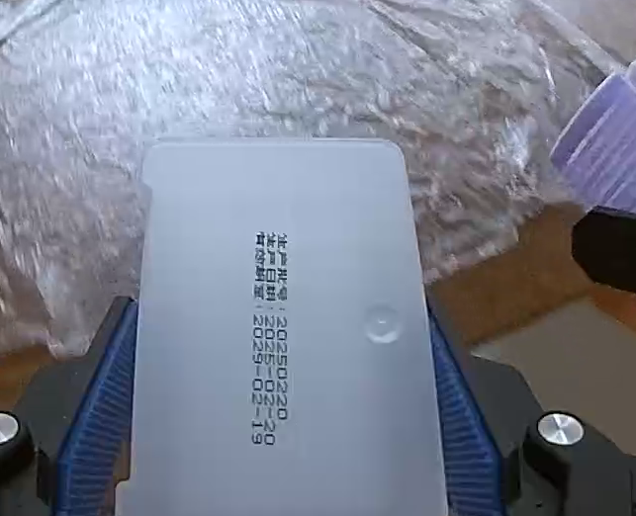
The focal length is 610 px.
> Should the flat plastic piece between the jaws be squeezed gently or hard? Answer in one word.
Gently
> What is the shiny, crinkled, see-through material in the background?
It looks like clear plastic wrapping.
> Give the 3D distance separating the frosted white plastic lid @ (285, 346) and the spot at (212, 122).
0.117 m
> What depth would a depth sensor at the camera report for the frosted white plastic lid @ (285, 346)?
0.102 m
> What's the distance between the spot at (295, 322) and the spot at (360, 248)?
0.020 m
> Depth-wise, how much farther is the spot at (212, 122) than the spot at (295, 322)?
0.093 m
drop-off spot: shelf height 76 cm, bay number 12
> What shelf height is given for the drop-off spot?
The shelf height given is 76 cm.
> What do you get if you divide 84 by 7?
Dividing 84 by 7 gives 12.
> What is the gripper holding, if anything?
It is holding a flat, pale, translucent plastic piece with rounded corners.
